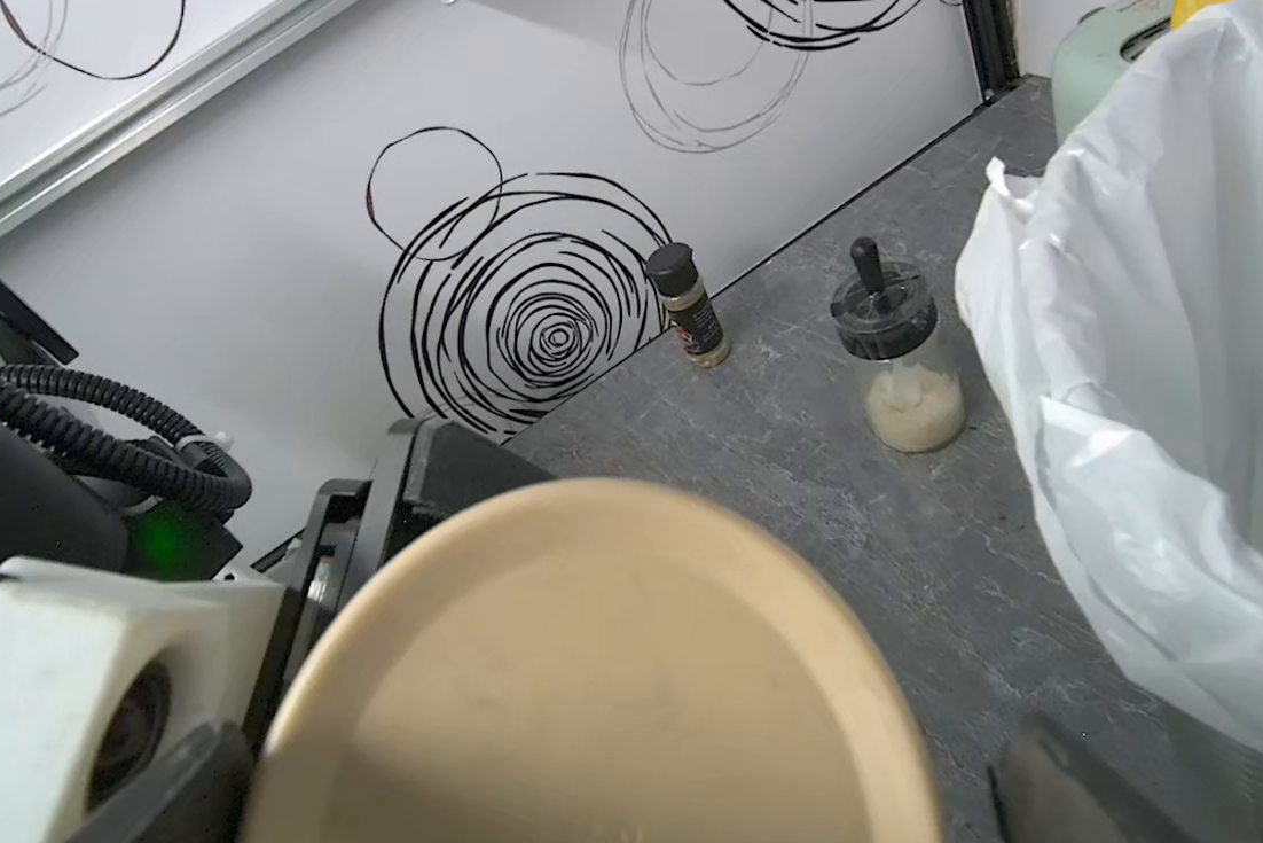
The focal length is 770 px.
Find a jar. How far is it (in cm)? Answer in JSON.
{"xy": [884, 312], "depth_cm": 47.1}
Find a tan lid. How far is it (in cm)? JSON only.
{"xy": [594, 786], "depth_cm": 8.8}
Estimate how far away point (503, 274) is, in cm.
75.2
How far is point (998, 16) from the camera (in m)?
0.790
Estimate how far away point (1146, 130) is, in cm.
22.7
